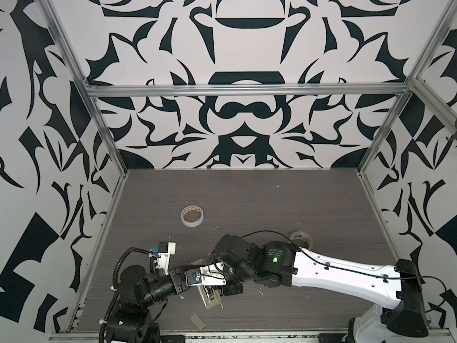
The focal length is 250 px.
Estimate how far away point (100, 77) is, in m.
0.924
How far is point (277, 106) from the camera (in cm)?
102.7
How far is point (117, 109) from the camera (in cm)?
101.6
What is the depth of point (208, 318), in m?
0.812
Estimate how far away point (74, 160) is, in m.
0.907
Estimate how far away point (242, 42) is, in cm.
83.2
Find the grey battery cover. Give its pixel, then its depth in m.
(194, 318), 0.811 m
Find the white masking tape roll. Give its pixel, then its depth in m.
(191, 216), 1.052 m
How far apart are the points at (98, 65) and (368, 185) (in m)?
1.254
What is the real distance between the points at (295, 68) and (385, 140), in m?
0.534
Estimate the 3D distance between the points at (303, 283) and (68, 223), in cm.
80.7
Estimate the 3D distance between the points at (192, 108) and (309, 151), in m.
0.580
